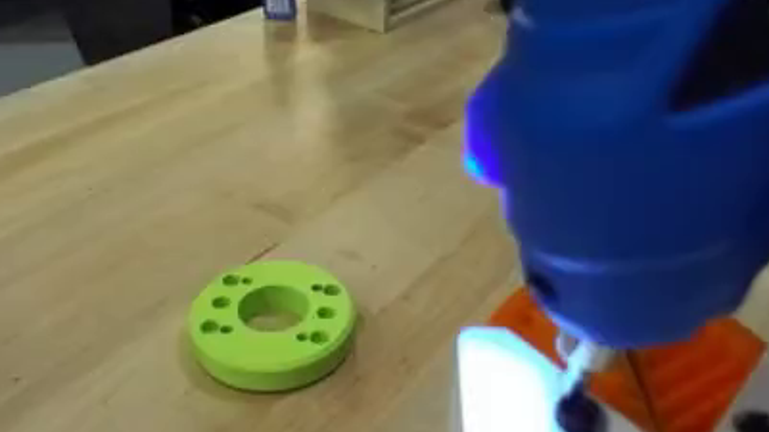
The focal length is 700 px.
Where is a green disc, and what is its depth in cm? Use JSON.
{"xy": [273, 315], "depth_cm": 40.3}
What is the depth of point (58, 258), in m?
0.436
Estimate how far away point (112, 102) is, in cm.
60.2
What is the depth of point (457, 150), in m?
0.576
